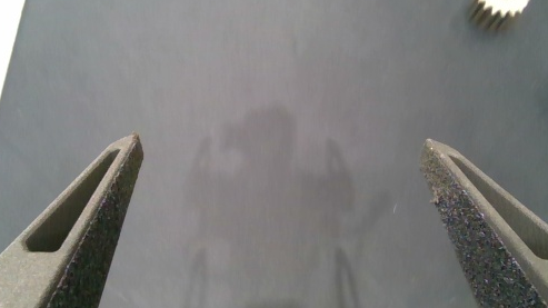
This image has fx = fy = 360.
Q: What is the depth value of the point at (210, 129)? Roughly is fine. Spell it out.
A: three hundred eleven millimetres
Q: how far away is the point at (56, 71) from the camera in this shot
Roughly is fine. Spell it out.
A: three hundred thirty millimetres
Q: The point at (468, 91) closer than the point at (90, 180)?
A: no
Q: Which one's nearer, the point at (490, 246) or the point at (198, 281)?
A: the point at (490, 246)
Q: distance from camera to the point at (171, 289)? Roughly is fine. Spell it out.
A: two hundred sixty-six millimetres
Q: How long would a straight line from the point at (90, 180) to the point at (490, 246) be? Roughly is fine. Spell it out.
A: one hundred three millimetres
